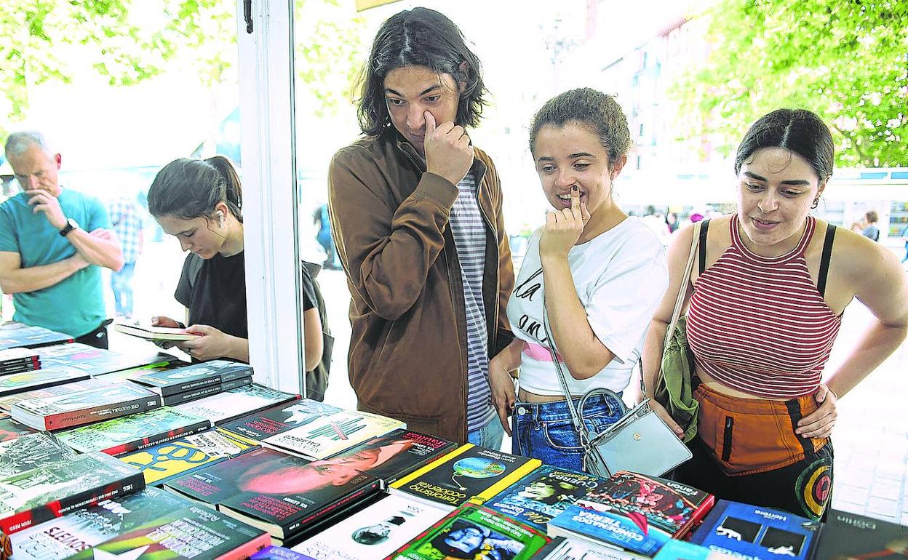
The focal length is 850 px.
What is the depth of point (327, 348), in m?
2.281
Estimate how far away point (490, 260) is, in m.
1.706
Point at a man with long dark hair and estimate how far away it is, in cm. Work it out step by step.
Pixel: (423, 233)
Endpoints: (412, 12), (434, 433)
Size in pixels = sqrt((434 - 412)^2 + (433 - 12)^2) = 422 px
Physical size ≈ 82.8 cm
Distance from the camera = focal length * physical size / size in pixels = 850 * 82.8 / 422 = 166.8 cm
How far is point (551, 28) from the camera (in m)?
1.891
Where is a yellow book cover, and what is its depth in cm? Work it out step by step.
Pixel: (465, 476)
Endpoints: (392, 489), (541, 462)
Size in pixels = sqrt((541 - 392)^2 + (489 - 462)^2) = 151 px
Physical size ≈ 21.4 cm
Distance from the camera = focal length * physical size / size in pixels = 850 * 21.4 / 151 = 120.5 cm
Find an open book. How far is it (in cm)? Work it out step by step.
Pixel: (156, 332)
Endpoints: (113, 328), (198, 335)
Size in pixels = sqrt((198 - 113)^2 + (335 - 328)^2) = 85 px
Physical size ≈ 19.0 cm
Distance from the camera = focal length * physical size / size in pixels = 850 * 19.0 / 85 = 190.0 cm
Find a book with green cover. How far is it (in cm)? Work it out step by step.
Pixel: (134, 432)
Endpoints: (62, 441), (207, 420)
Size in pixels = sqrt((207 - 62)^2 + (441 - 420)^2) = 147 px
Physical size ≈ 24.1 cm
Distance from the camera = focal length * physical size / size in pixels = 850 * 24.1 / 147 = 139.4 cm
